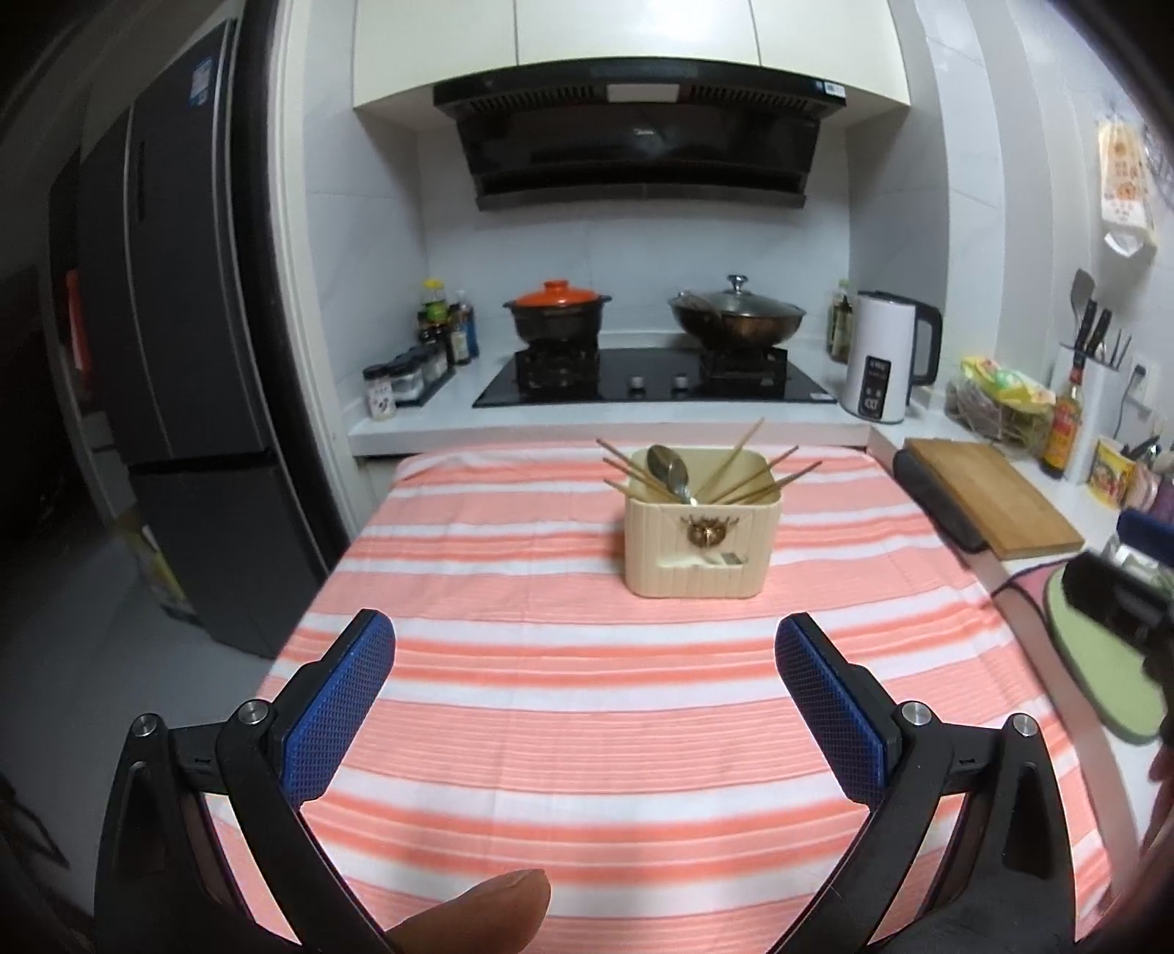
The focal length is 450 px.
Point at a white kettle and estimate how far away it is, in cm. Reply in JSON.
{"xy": [885, 357], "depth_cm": 67.5}
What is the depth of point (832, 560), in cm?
50.9
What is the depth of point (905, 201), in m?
0.716
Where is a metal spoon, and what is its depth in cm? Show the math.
Position in the image: (670, 470)
Endpoints: (648, 448), (688, 487)
Span in the image = √((688 − 648)² + (487 − 448)²) = 56 px
True span ≈ 6.6 cm
Distance from the camera = focal length × true span / span in the image = 450 × 6.6 / 56 = 53.0 cm
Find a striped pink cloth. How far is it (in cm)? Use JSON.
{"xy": [573, 705], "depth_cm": 37.7}
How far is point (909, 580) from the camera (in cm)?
44.8
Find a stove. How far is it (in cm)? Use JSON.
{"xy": [654, 375], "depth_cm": 99.7}
